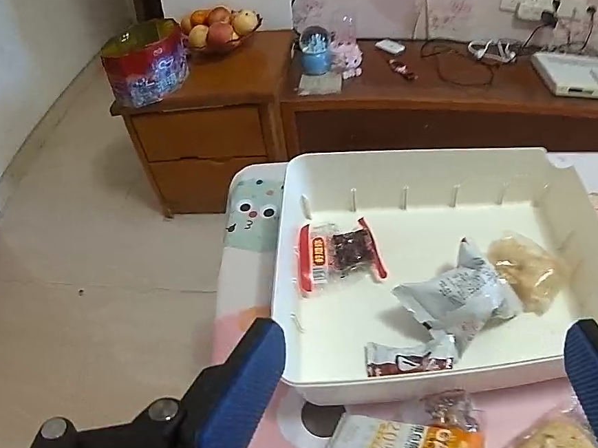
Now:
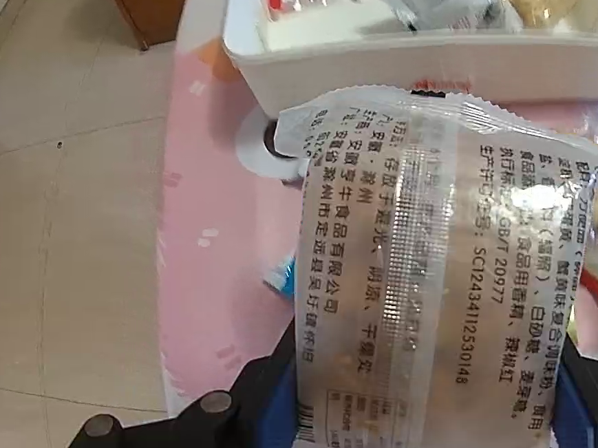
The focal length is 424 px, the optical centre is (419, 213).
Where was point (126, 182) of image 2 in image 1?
[146, 348]
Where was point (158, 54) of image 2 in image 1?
[182, 226]
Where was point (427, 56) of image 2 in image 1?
[439, 381]
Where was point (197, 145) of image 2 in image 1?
hidden
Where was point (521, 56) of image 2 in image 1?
[517, 371]
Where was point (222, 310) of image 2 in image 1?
out of view
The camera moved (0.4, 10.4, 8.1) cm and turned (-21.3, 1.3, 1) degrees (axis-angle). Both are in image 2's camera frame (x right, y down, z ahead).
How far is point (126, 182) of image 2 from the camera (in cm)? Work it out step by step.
Same point in image 1: (146, 348)
Lens distortion: too large to triangulate
Depth by eye ≈ 95.0 cm
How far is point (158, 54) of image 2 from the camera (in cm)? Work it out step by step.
Same point in image 1: (182, 226)
Lens distortion: too large to triangulate
Depth by eye ≈ 110.2 cm
